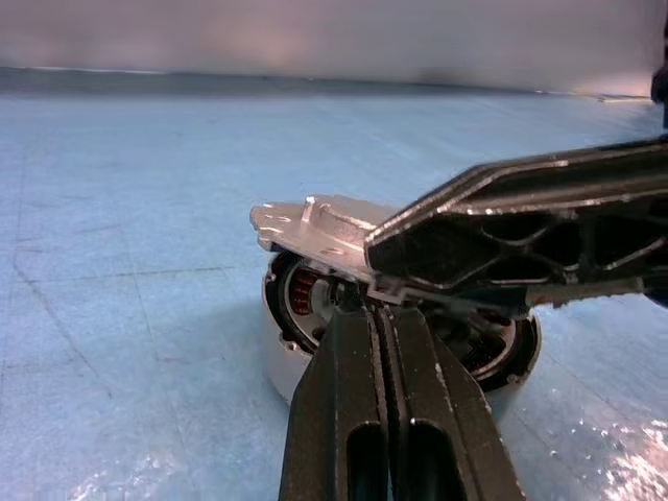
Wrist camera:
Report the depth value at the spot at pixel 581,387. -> Estimated at 17 centimeters.
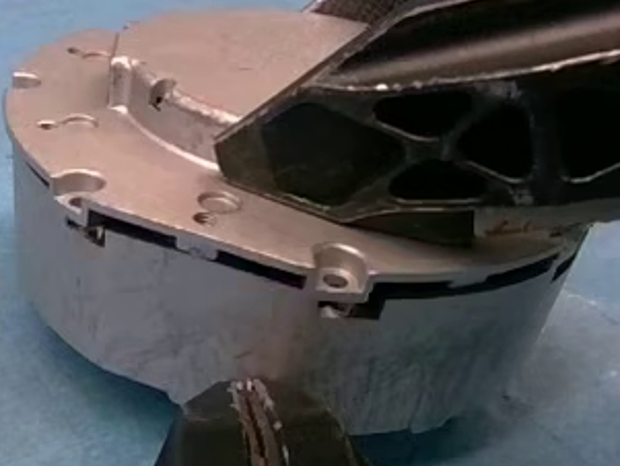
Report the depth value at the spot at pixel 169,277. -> Estimated at 10 centimeters.
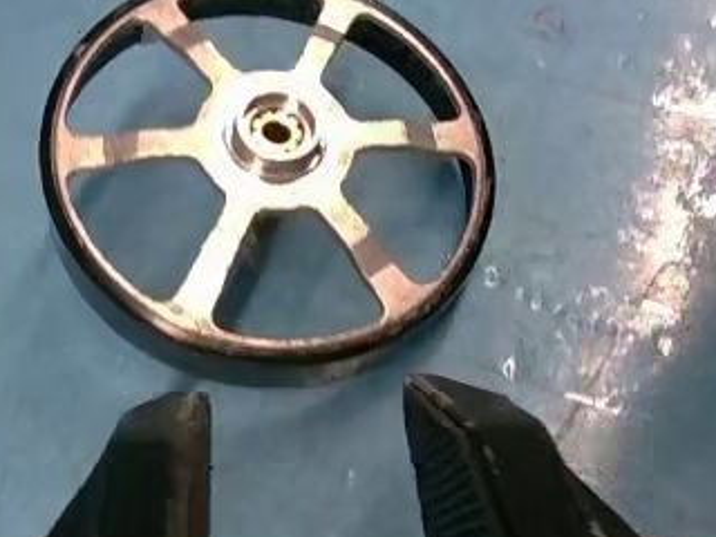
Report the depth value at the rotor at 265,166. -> Estimated at 16 centimeters.
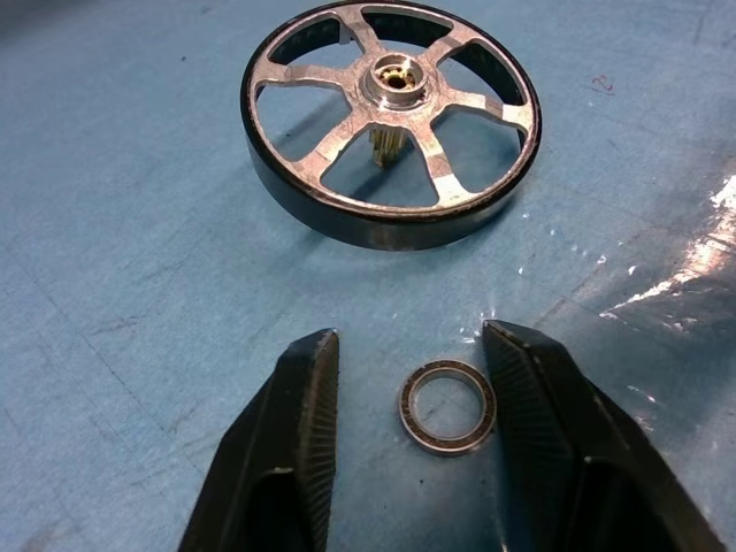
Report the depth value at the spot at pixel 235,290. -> Estimated at 13 centimeters.
